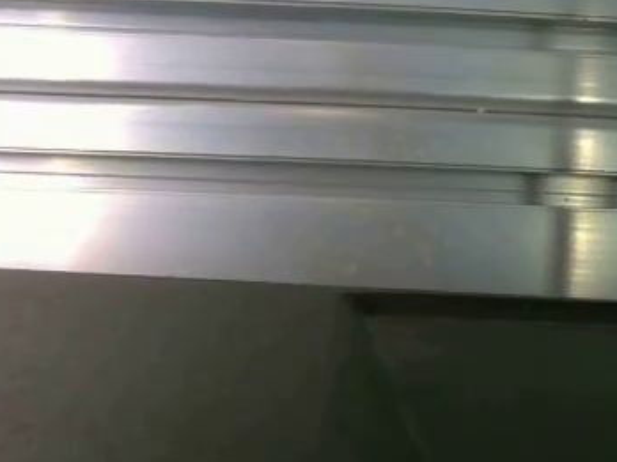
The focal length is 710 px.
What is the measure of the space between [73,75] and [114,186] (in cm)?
3.1

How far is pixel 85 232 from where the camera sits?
198 millimetres

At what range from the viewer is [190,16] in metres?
0.19

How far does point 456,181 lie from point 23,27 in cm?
12.1

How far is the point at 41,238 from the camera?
198mm

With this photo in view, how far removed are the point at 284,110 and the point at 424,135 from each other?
1.50 inches

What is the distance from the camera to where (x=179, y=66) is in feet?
0.62

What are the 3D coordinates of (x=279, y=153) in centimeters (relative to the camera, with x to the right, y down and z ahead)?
(-0.8, -2.1, 19.2)

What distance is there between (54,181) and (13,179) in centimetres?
1.1

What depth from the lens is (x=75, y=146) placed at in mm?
194

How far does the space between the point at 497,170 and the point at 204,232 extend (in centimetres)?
8.2

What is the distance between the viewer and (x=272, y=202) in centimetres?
19.5

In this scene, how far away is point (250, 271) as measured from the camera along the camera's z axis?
19.7 cm

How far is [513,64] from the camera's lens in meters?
0.19

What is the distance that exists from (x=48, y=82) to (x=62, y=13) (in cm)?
1.8

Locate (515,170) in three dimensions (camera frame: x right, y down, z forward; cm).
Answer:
(5.7, -1.6, 19.2)

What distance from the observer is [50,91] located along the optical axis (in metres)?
0.19

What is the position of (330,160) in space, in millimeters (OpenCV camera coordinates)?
(6, -19, 192)
